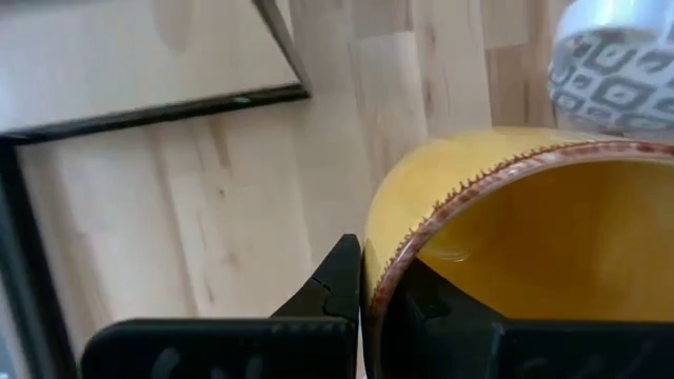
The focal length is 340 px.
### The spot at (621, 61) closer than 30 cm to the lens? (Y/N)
Y

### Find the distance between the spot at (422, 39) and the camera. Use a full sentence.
Seen from the camera, the spot at (422, 39) lies at a depth of 22.0 cm.

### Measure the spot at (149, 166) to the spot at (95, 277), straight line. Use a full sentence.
A straight line from the spot at (149, 166) to the spot at (95, 277) would be 9.0 cm long.

